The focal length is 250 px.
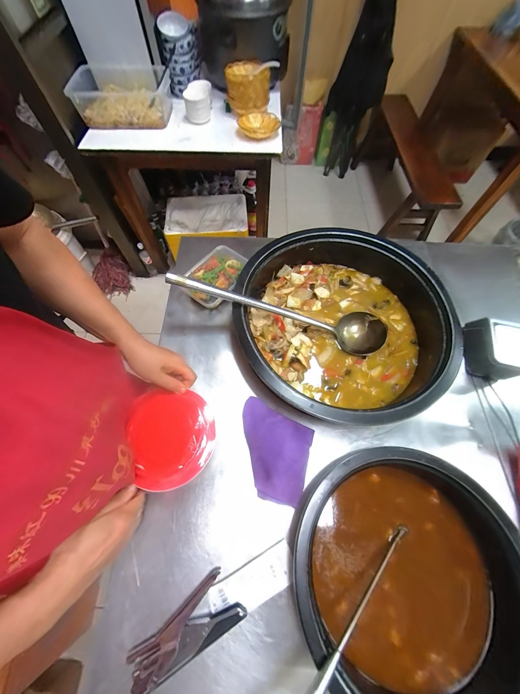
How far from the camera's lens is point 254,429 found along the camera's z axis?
19.38 inches

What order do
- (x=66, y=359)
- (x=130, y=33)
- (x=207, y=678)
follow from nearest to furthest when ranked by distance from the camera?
1. (x=66, y=359)
2. (x=207, y=678)
3. (x=130, y=33)

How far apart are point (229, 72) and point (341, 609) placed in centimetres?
161.3

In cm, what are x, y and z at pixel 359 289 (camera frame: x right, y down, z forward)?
(27.2, -15.9, 69.8)

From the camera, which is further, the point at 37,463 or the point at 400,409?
the point at 400,409

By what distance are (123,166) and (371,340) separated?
1240 mm

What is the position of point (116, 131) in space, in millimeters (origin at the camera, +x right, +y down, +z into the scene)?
(-603, -905, 1069)

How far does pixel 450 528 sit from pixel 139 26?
175.7 centimetres

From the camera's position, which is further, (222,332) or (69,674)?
(69,674)

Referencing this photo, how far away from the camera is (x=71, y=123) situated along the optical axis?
97.3 cm

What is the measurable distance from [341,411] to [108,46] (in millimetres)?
1518

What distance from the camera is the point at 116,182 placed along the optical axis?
1120 mm

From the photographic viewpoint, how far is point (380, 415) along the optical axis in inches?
17.87

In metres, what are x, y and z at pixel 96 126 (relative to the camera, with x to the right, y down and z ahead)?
(-0.644, -0.869, 1.003)

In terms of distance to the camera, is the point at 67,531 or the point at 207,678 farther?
the point at 207,678

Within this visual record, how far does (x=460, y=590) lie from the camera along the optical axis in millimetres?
416

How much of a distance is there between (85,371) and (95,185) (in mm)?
1209

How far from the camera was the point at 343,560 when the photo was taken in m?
0.44

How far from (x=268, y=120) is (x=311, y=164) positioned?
1.15 metres

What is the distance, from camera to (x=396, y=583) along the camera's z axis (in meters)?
0.42

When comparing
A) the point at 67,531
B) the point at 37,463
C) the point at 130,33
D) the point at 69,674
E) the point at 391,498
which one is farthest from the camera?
the point at 130,33

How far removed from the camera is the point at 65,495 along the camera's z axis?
10.34 inches

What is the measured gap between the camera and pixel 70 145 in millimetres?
963
